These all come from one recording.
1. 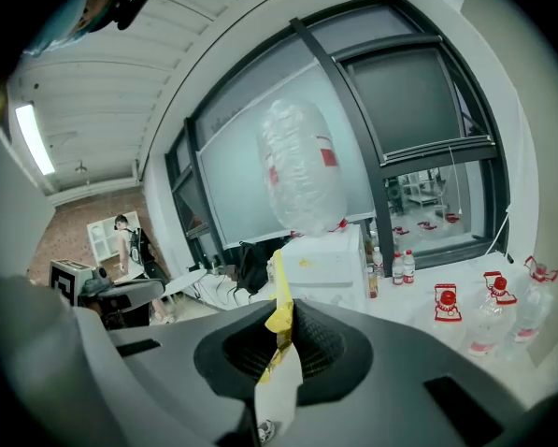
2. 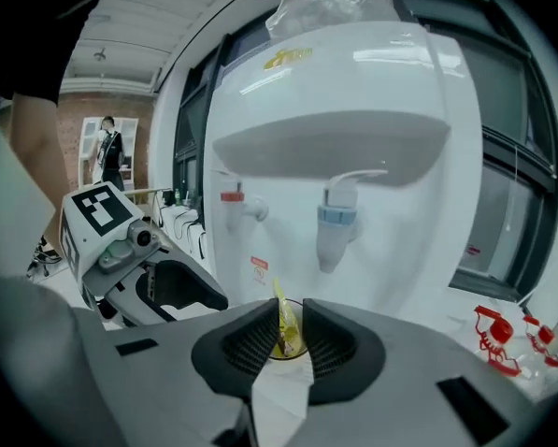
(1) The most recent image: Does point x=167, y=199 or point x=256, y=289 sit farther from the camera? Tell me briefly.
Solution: Point x=167, y=199.
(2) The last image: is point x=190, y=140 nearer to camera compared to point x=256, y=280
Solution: no
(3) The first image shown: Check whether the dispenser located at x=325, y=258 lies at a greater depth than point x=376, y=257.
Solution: no
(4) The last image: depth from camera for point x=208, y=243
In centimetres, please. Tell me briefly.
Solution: It's about 22.5 cm away.
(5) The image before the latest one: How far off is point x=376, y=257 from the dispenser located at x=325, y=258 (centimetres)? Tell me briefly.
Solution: 67.3 cm or so.
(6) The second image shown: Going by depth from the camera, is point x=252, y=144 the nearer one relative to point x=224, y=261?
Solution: yes
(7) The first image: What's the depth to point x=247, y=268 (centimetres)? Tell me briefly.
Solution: I'd estimate 133.0 cm.
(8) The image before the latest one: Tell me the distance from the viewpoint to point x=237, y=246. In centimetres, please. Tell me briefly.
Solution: Estimated at 172.9 cm.
